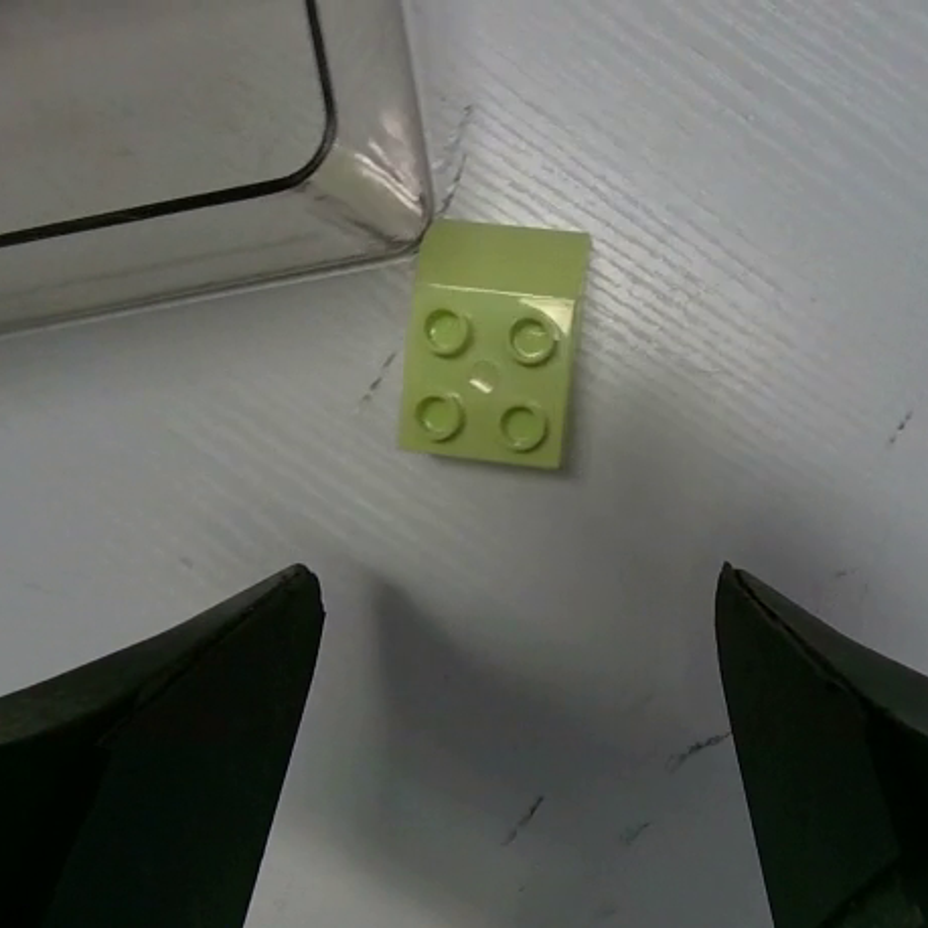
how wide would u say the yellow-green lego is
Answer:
31 mm.
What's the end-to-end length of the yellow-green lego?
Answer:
47 mm.
